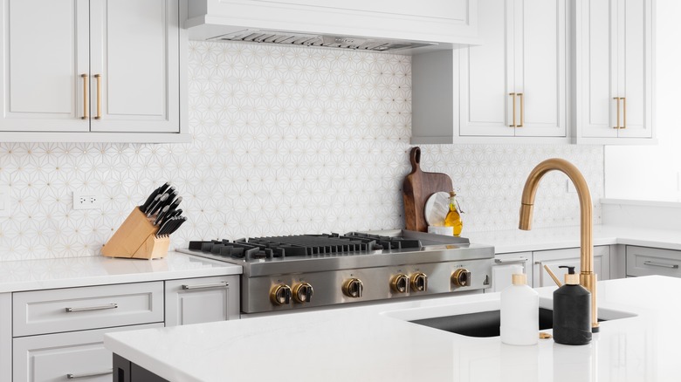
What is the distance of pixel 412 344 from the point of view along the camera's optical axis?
1.75 metres

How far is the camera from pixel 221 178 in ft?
12.8

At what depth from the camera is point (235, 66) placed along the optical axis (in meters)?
3.89

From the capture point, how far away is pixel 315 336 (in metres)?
1.84

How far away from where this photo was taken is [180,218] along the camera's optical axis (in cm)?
347

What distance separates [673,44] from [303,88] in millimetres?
2533

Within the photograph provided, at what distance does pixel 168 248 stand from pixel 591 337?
243 cm

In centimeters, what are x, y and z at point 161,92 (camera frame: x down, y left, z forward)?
(-40, 72, 336)

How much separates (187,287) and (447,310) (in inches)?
50.0

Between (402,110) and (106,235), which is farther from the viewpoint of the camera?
(402,110)

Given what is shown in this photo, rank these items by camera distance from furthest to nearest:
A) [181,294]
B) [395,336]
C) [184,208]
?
[184,208] → [181,294] → [395,336]

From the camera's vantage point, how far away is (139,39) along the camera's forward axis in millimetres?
3299

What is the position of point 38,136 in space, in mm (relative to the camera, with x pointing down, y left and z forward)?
(-204, 1127, 3111)

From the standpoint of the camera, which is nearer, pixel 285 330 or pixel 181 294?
pixel 285 330

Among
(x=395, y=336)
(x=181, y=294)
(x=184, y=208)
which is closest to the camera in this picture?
(x=395, y=336)

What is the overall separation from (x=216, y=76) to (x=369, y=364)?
2494 millimetres

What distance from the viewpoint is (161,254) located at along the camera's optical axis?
11.4 feet

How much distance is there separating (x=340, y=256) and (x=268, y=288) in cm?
34

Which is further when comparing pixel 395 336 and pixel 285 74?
pixel 285 74

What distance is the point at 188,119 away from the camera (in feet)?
11.2

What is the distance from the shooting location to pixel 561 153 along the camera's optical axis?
16.5 ft

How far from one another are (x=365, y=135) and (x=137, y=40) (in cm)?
140

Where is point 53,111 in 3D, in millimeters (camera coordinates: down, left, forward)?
(-301, 1082, 3141)
